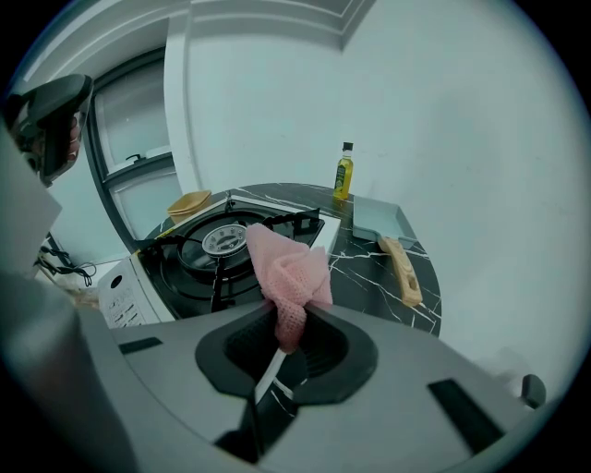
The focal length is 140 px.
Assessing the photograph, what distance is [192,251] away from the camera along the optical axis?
0.160m

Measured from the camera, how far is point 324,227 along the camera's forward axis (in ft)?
0.675

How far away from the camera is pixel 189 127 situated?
1.807 ft

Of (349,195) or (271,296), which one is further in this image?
(349,195)

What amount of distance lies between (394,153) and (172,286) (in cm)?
83.5

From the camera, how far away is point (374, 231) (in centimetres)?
28.9

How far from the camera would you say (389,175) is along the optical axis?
582 millimetres

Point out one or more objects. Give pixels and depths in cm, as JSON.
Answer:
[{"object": "small bottle", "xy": [343, 171], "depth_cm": 46.3}, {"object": "pink cloth", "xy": [288, 277], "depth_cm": 9.5}]

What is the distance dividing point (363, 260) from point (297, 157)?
0.819 metres

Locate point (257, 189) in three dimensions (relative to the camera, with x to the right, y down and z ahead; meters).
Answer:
(-0.165, -0.194, 0.606)

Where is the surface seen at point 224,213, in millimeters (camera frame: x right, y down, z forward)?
(-119, -32, 227)

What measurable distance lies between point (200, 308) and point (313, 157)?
3.278ft

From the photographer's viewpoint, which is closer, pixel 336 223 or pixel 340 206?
pixel 336 223

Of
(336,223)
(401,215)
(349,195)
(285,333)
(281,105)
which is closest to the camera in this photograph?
(285,333)

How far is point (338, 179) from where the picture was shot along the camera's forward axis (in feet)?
1.621

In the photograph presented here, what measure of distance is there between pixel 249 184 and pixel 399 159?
84.6 centimetres

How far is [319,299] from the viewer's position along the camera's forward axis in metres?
0.100

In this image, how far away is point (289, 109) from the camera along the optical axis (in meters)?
0.672
